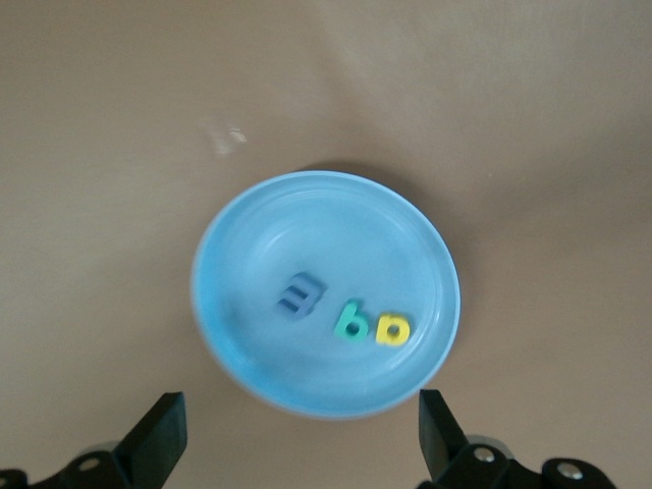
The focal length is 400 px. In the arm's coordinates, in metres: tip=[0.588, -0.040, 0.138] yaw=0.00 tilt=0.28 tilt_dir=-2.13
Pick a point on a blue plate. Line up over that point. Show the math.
Blue plate: at (327, 287)
Going straight down, the gripper lands at: (343, 270)
Offset right in the image ≈ -0.012 m
Offset up in the image ≈ -0.015 m
Image right, in the arm's axes = (cos(yaw), sin(yaw)) = (cos(0.00), sin(0.00)) = (1.000, 0.000)
Image up, in the arm's axes = (-sin(yaw), cos(yaw)) = (0.000, 1.000)
Move = offset right × image right + offset up × image up = -0.012 × (1.000, 0.000) + (-0.015) × (0.000, 1.000) = (-0.012, -0.015) m
New position = tip + move = (0.588, -0.040) + (-0.012, -0.015) = (0.576, -0.055) m
Length of the move = √((-0.012)² + (-0.015)²) = 0.019 m
Already lined up (within 0.02 m)? 0.019 < 0.02, so yes
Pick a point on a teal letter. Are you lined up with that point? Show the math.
Teal letter: at (351, 326)
Going straight down, the gripper lands at: (343, 270)
Offset right in the image ≈ 0.007 m
Offset up in the image ≈ -0.047 m
Image right, in the arm's axes = (cos(yaw), sin(yaw)) = (cos(0.00), sin(0.00)) = (1.000, 0.000)
Image up, in the arm's axes = (-sin(yaw), cos(yaw)) = (0.000, 1.000)
Move = offset right × image right + offset up × image up = 0.007 × (1.000, 0.000) + (-0.047) × (0.000, 1.000) = (0.007, -0.047) m
New position = tip + move = (0.588, -0.040) + (0.007, -0.047) = (0.595, -0.087) m
Length of the move = √(0.007² + (-0.047)²) = 0.048 m
Lined up (within 0.02 m)? 0.048 ≥ 0.02, so no
